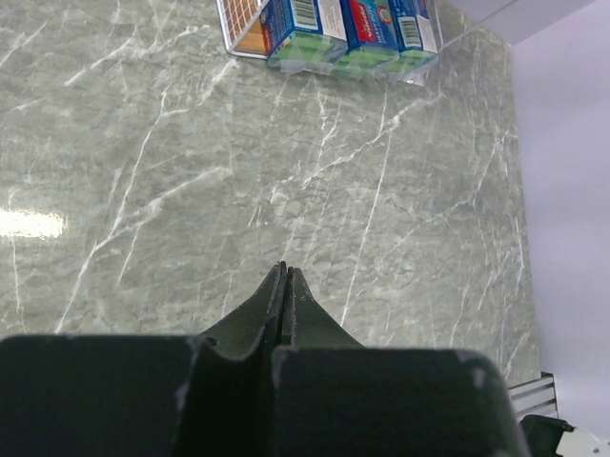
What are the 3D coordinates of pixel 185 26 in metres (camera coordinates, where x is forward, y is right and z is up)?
(0.401, -0.128, 0.222)

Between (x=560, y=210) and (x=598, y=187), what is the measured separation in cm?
7.2

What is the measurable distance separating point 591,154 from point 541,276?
24.7 cm

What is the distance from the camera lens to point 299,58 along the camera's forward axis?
420 mm

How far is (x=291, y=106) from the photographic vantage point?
0.464 m

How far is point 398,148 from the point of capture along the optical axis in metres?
0.565

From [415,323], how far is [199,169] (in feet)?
1.197

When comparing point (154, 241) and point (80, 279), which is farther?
point (154, 241)

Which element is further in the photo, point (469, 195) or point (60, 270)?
point (469, 195)

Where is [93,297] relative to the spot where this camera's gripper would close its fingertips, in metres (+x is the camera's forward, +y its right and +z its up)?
(0.173, -0.177, -0.040)

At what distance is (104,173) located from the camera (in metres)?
0.339

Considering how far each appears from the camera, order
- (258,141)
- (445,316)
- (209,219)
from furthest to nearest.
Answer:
(445,316) → (258,141) → (209,219)

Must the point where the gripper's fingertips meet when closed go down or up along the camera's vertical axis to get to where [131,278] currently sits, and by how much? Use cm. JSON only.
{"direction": "down", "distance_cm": 2.6}

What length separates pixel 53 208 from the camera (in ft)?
1.031

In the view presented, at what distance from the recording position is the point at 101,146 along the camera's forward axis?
0.341m

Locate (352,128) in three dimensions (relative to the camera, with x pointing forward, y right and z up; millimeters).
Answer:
(516, 67, 143)

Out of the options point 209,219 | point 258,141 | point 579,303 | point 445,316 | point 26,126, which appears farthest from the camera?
point 579,303

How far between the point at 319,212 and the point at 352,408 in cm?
43.9

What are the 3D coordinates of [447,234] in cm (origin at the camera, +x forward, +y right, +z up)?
(60.3, 23.3, -0.6)

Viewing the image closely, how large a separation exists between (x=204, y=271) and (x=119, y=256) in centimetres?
8.1

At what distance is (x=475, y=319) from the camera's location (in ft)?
2.024

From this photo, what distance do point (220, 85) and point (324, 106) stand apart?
14.4 centimetres

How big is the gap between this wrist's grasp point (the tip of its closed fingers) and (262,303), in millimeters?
47

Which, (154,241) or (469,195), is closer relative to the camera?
(154,241)

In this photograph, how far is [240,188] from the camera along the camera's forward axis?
413 millimetres

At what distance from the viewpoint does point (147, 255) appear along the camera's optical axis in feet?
1.152

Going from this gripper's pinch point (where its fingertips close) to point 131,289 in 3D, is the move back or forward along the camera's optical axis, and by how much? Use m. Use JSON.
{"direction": "forward", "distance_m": 0.191}
